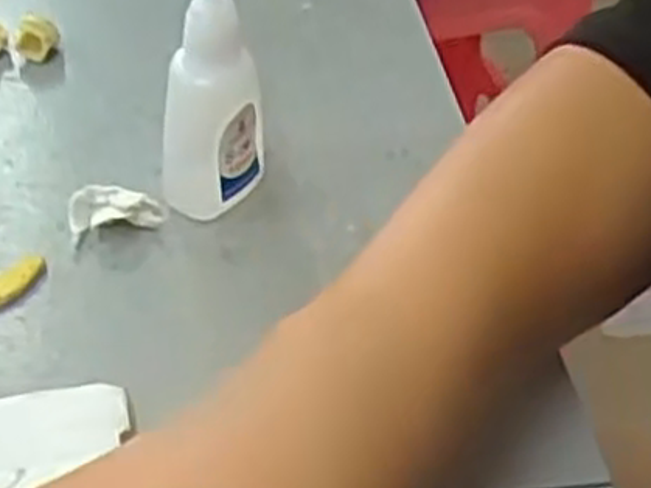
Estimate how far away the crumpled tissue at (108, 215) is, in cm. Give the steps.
Endpoints: (69, 232), (165, 209)
Physical span ≈ 3.0 cm
Span in the image = √((165 - 69)² + (232 - 209)²) = 99 px
Focal length ≈ 1110 px
Depth = focal length · physical span / span in the image = 1110 · 3.0 / 99 = 33.6 cm
